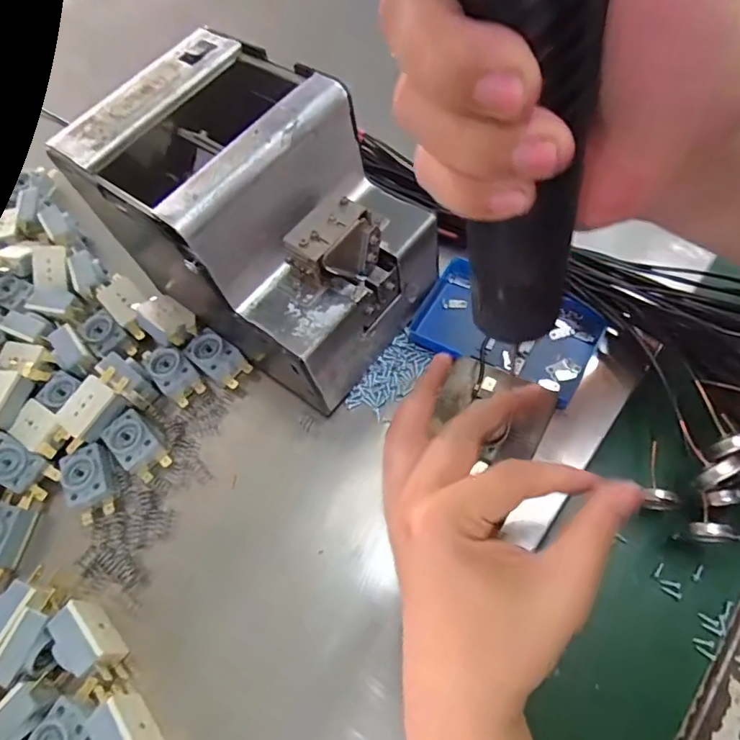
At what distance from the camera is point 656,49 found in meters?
0.12

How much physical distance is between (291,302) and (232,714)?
223 millimetres

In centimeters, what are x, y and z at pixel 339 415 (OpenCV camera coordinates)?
(-2.0, 3.0, 34.3)

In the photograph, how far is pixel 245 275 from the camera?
0.949ft

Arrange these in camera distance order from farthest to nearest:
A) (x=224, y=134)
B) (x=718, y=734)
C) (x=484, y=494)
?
(x=224, y=134), (x=718, y=734), (x=484, y=494)

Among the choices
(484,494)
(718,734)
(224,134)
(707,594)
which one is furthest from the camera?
(224,134)

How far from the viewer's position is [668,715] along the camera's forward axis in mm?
267

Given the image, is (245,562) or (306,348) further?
(245,562)

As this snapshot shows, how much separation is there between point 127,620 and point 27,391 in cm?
17.6

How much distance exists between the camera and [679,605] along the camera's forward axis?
0.29m

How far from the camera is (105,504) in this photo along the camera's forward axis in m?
0.33

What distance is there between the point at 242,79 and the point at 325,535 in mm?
285

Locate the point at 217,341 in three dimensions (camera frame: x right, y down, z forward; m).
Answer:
(-0.107, -0.020, 0.363)

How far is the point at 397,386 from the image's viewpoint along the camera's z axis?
0.34 metres

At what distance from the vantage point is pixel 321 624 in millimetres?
289

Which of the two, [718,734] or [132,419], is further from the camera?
[132,419]

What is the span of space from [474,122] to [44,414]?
34.7 centimetres

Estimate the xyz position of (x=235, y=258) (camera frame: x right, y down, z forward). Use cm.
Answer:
(-7.2, -5.9, 27.5)

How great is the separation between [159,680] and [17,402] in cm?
21.1

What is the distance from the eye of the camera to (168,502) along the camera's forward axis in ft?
1.08

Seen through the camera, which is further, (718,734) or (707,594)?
(707,594)

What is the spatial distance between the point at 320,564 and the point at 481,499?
12.7cm

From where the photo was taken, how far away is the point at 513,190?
0.459 feet
